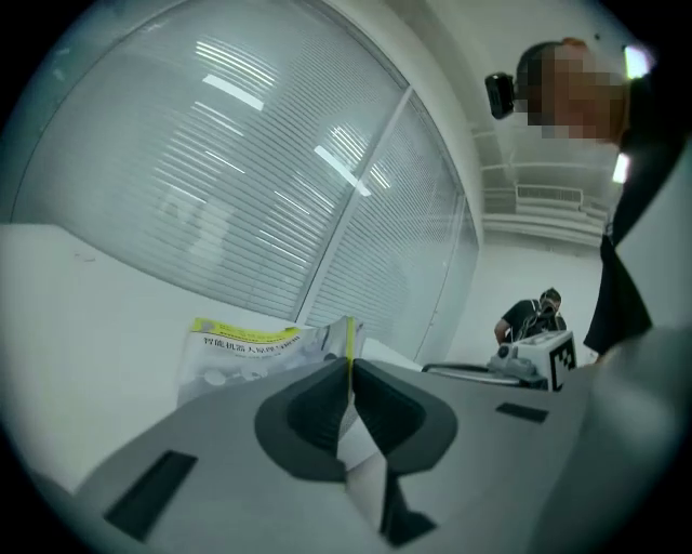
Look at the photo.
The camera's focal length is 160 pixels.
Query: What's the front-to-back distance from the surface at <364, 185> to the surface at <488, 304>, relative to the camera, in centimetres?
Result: 104.8 cm.
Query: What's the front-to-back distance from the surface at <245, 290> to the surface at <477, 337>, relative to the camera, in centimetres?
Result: 115.8 cm.
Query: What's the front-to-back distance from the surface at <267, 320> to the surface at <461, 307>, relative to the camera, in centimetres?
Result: 125.3 cm.
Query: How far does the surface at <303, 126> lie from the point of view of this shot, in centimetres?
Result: 40.2 cm.
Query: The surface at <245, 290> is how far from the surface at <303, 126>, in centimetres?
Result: 53.7 cm.
